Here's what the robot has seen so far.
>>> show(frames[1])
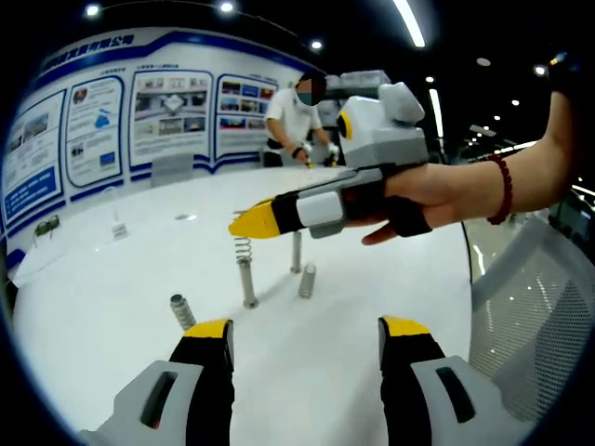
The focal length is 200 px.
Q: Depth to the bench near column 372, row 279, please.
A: The bench near column 372, row 279 appears at a camera distance of 260 mm.
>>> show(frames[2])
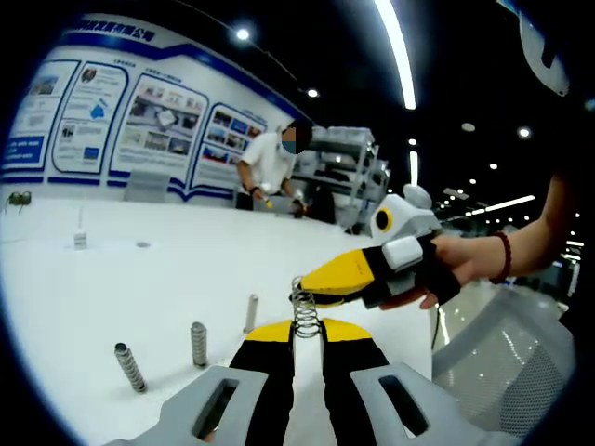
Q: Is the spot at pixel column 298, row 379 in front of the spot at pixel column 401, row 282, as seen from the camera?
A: Nope.
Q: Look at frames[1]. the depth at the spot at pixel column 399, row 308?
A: Looking through the camera, the spot at pixel column 399, row 308 is about 205 mm away.
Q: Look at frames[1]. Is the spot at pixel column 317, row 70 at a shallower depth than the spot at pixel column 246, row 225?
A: Nope.
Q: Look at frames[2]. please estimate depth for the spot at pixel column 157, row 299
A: The camera's distance to the spot at pixel column 157, row 299 comes out to 219 mm.
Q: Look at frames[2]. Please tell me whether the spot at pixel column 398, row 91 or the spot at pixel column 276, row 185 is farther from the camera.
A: Between the spot at pixel column 398, row 91 and the spot at pixel column 276, row 185, the one lying at greater depth is the spot at pixel column 398, row 91.
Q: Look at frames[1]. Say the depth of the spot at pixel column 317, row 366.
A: The depth of the spot at pixel column 317, row 366 is 141 mm.
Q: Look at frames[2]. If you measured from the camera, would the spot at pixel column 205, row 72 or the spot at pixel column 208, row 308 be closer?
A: Of the spot at pixel column 208, row 308 and the spot at pixel column 205, row 72, the one nearer the lens is the spot at pixel column 208, row 308.
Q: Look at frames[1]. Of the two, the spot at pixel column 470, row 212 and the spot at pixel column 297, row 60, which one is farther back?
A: Of the spot at pixel column 470, row 212 and the spot at pixel column 297, row 60, the more distant from the viewpoint is the spot at pixel column 297, row 60.
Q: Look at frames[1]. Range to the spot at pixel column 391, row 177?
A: The range from the camera to the spot at pixel column 391, row 177 is 141 mm.
